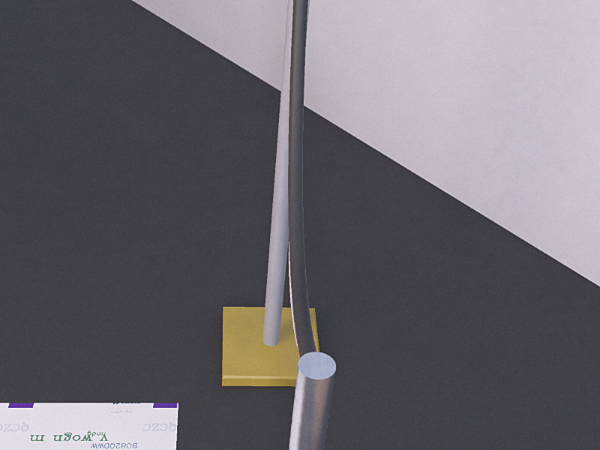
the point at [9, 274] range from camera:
103.0cm
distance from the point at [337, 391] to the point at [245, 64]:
72.2cm
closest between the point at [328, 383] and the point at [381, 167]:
The point at [328, 383]
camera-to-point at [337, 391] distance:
92.4cm
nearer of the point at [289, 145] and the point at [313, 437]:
The point at [313, 437]
